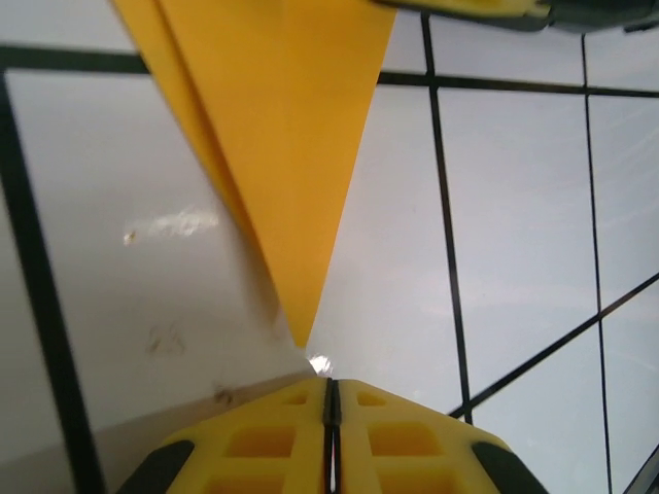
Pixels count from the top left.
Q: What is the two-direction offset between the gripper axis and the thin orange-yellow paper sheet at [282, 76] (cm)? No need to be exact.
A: 1 cm left and 7 cm up
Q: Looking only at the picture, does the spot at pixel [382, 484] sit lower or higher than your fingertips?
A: lower
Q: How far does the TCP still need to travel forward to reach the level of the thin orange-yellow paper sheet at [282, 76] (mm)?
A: 25 mm
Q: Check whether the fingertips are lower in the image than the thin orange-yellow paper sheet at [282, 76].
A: yes
